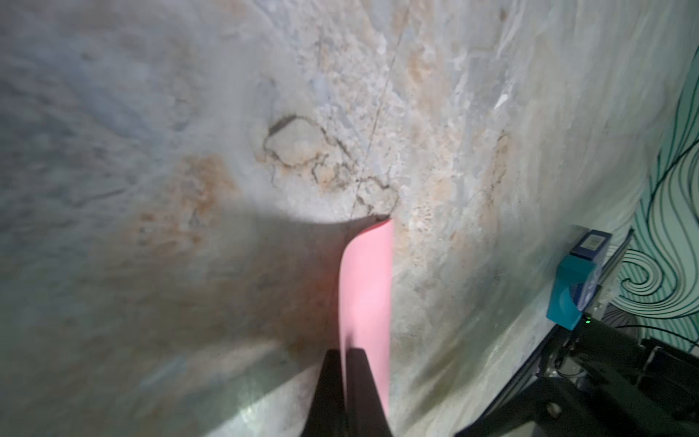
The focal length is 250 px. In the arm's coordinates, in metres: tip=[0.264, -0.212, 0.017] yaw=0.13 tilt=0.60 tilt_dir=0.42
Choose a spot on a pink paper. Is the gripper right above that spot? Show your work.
Pink paper: pixel (367, 257)
Going straight down, the gripper lands at: (333, 345)
Gap right in the image ≈ 0.015 m
Gap up in the image ≈ 0.035 m
Image right, in the arm's axes = (cos(yaw), sin(yaw)) = (cos(0.13), sin(0.13)) = (0.992, 0.130)
Image up, in the arm's axes = (-sin(yaw), cos(yaw)) = (-0.130, 0.992)
Move = gap right * image right + gap up * image up = 0.015 * (0.992, 0.130) + 0.035 * (-0.130, 0.992) = (0.010, 0.037) m
Target = tip + move = (0.264, -0.212) + (0.010, 0.037) = (0.274, -0.175) m
Length of the move = sqrt(0.010^2 + 0.037^2) = 0.038 m
Lined up (within 0.02 m)? 0.038 >= 0.02, so no
